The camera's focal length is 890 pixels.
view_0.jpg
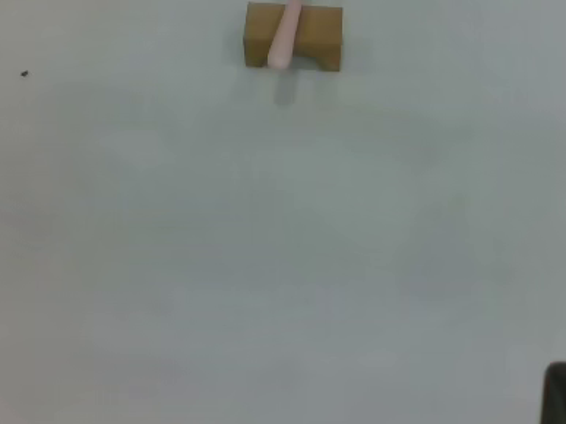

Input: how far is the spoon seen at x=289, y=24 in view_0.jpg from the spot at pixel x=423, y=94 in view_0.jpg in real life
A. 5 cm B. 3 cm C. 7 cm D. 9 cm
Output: D
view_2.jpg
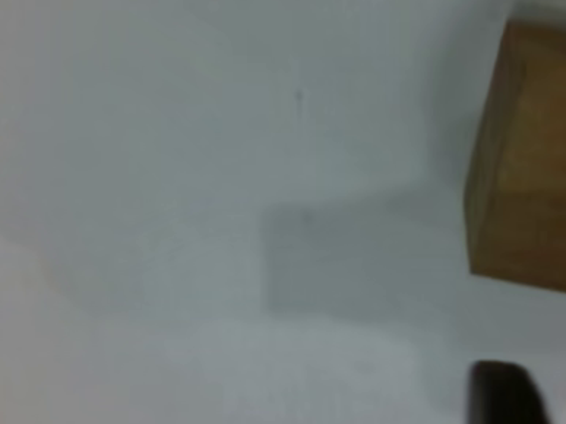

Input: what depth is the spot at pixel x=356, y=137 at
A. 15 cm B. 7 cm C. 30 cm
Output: A
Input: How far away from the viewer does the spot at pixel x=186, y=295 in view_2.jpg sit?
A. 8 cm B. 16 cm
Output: B
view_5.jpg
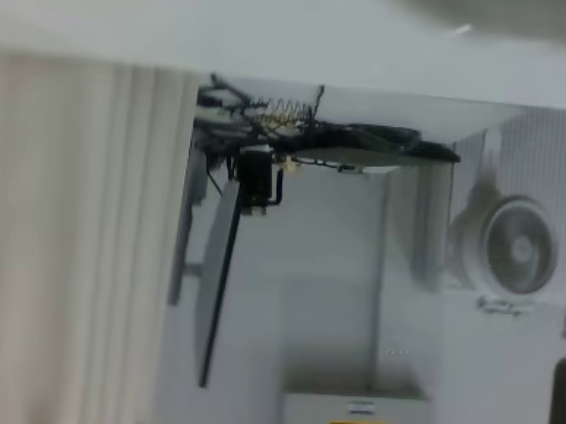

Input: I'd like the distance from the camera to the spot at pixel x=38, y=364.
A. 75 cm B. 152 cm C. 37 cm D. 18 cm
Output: A
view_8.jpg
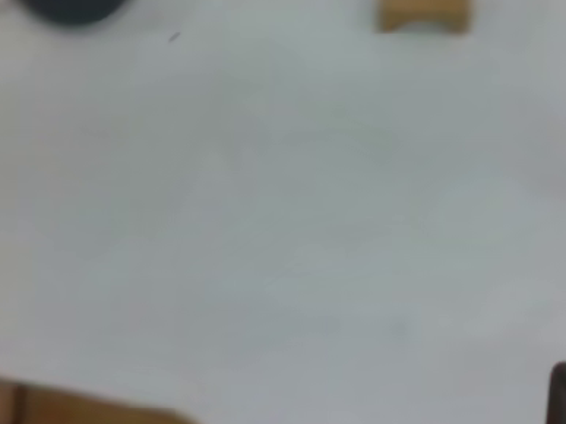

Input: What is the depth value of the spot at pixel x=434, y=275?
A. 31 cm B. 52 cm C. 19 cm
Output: B
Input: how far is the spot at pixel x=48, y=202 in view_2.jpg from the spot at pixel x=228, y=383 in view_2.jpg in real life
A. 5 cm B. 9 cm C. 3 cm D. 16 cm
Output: A
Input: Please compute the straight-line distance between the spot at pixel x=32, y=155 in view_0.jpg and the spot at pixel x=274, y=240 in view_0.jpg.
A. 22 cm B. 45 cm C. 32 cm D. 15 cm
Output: D
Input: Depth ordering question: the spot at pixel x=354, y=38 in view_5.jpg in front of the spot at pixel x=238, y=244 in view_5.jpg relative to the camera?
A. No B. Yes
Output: B
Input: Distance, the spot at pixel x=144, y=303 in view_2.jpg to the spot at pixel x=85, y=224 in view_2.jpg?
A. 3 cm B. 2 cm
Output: B
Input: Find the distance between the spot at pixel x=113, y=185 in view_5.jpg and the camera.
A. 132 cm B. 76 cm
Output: B
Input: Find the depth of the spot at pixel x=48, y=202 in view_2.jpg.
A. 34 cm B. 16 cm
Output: B
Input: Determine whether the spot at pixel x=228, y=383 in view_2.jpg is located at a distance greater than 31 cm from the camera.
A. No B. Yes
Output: A
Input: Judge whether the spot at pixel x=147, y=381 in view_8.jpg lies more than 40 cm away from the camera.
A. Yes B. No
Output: A
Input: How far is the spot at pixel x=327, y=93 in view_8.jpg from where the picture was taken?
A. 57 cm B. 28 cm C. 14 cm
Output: A
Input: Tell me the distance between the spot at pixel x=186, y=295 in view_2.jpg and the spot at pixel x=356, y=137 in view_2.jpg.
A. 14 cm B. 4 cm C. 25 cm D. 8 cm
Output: B
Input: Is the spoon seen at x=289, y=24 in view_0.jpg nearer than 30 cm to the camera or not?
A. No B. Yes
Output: A
